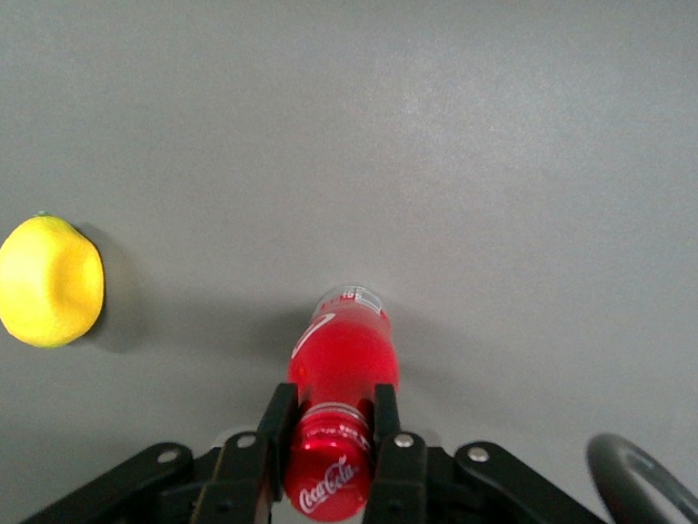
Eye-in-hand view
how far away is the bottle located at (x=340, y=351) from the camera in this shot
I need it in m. 0.170 m
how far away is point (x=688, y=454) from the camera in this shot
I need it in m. 0.303 m
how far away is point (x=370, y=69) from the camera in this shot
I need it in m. 0.280 m
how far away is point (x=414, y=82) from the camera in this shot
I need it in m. 0.280 m
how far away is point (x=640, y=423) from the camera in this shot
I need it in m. 0.301 m
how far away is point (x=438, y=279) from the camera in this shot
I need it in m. 0.293 m
